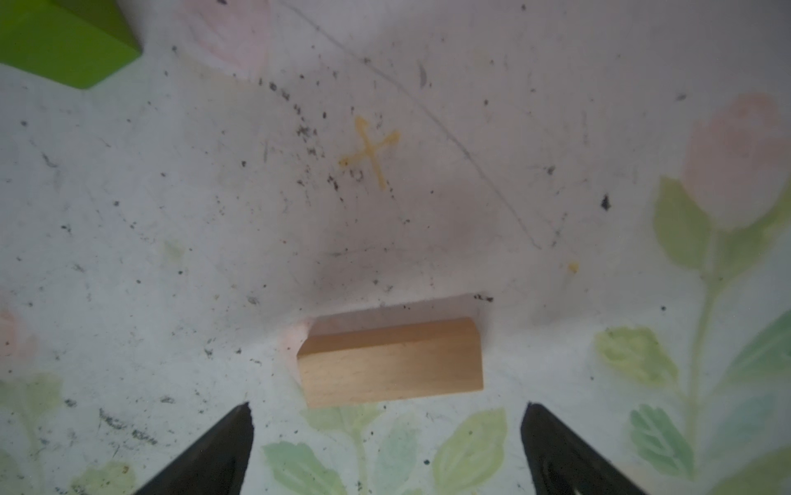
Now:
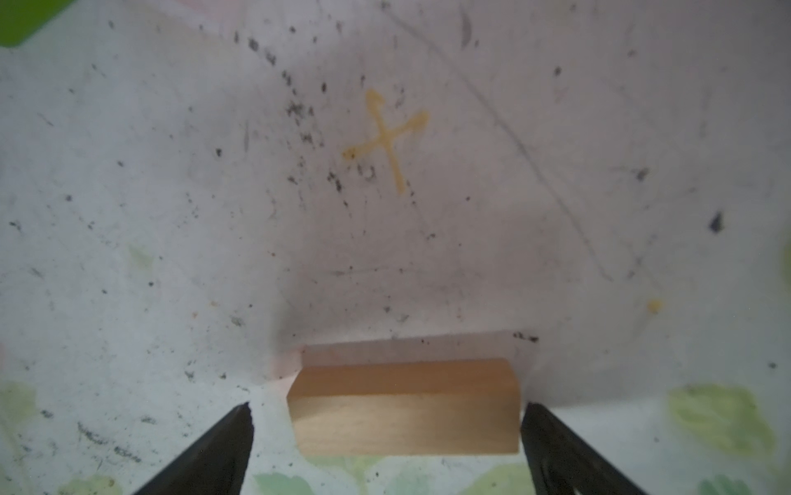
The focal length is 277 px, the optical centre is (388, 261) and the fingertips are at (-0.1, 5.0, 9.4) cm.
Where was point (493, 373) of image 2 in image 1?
[460, 326]
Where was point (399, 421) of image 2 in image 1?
[388, 368]
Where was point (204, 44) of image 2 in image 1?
[236, 86]
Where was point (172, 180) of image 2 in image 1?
[205, 185]
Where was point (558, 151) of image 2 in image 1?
[492, 156]
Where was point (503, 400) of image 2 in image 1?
[468, 343]
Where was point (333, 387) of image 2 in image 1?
[334, 346]
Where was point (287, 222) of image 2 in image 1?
[296, 215]
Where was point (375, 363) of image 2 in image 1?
[368, 328]
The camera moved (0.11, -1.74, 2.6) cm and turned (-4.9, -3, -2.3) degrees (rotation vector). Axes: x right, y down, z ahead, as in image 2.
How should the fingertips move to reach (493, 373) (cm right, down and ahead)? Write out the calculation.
In image 1: (460, 326)
Lens distortion: small
With the camera's turn undone = (460, 326) rotated by (4.9, 3, 2.3) degrees = (472, 305)
Parallax in y = 305 - 373 = -68 px
Pixels from centre = 305 - 261 = 44 px
Depth = (focal length · move down - pixels from centre · move ahead) / parallax = (277 · (-1.74) - 44 · 2.6) / (-68) = (-481.98 - 114.4) / (-68) = -596.38 / (-68) = 8.8 cm
Right of the camera ≈ 3.3 cm
Down from the camera ≈ 3.3 cm
From the fingertips = (right, down, depth) - fingertips = (3.3, 3.3, 8.8) - (-0.1, 5.0, 9.4) = (3.4, -1.7, -0.6) cm
Is that point where the fingertips would close? no
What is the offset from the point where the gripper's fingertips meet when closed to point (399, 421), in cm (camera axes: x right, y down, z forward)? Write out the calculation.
In image 1: (388, 368)
Lens distortion: small
With the camera's turn undone = (388, 368) rotated by (4.9, 3, 2.3) degrees = (399, 342)
Parallax in y = 342 - 421 = -79 px
Pixels from centre = 342 - 261 = 81 px
Depth = (focal length · move down - pixels from centre · move ahead) / parallax = (277 · (-1.74) - 81 · 2.6) / (-79) = (-481.98 - 210.6) / (-79) = -692.58 / (-79) = 8.8 cm
Right of the camera ≈ 0.4 cm
Down from the camera ≈ 4.7 cm
From the fingertips = (right, down, depth) - fingertips = (0.4, 4.7, 8.8) - (-0.1, 5.0, 9.4) = (0.5, -0.3, -0.6) cm
Is that point where the fingertips would close? yes
